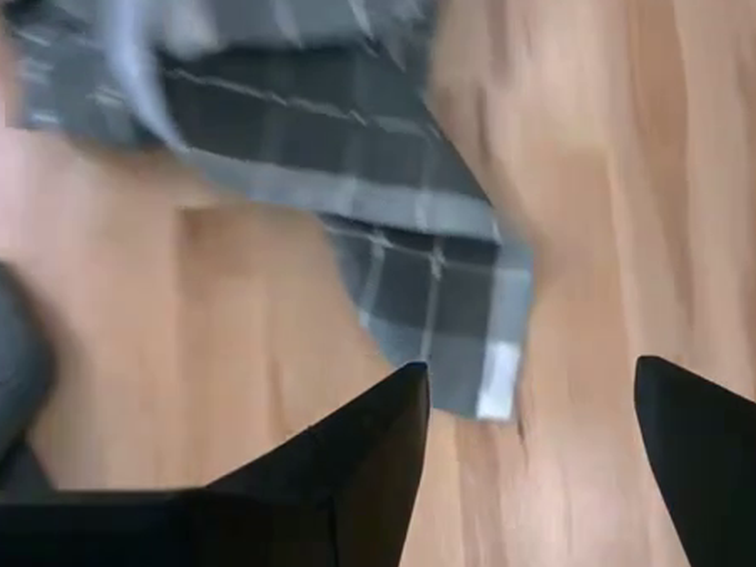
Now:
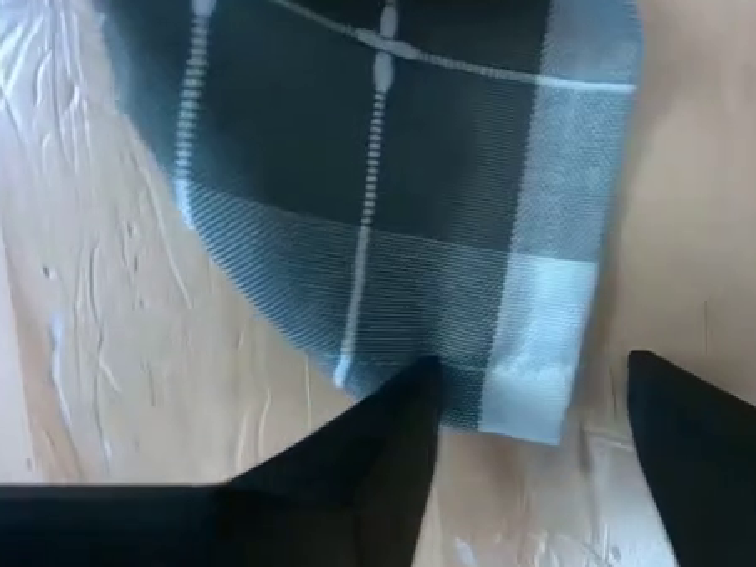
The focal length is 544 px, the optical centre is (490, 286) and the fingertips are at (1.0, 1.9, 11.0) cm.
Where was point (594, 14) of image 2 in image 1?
[516, 247]
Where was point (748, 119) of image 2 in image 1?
[583, 293]
